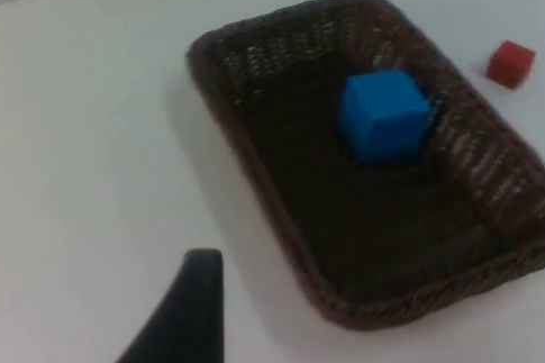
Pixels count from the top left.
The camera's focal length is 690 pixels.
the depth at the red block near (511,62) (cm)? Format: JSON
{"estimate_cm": 60.9}
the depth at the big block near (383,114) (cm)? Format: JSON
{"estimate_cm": 51.9}
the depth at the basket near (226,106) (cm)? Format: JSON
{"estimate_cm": 53.0}
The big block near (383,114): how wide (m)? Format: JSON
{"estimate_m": 0.079}
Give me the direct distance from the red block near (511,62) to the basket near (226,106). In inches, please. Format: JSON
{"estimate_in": 10.5}
